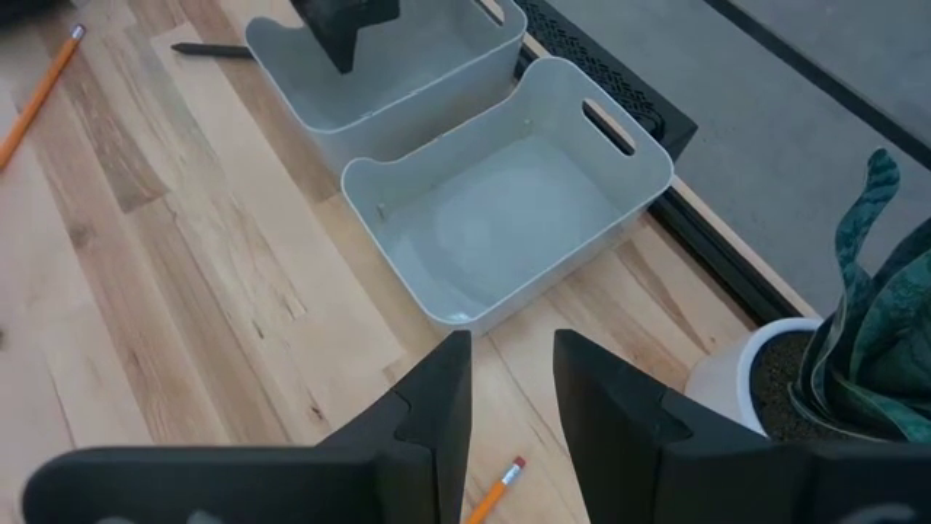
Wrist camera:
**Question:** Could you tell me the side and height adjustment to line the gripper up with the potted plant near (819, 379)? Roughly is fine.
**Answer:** right 6 inches, then down 3 inches

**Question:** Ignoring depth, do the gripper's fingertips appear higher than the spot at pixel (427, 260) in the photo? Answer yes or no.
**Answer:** no

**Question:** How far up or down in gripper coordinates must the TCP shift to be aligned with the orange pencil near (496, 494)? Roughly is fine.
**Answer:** down 8 inches

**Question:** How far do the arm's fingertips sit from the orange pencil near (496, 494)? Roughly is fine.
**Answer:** 9 inches

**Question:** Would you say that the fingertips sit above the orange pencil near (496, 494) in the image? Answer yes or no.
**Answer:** yes

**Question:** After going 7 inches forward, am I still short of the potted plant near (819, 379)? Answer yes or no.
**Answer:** no

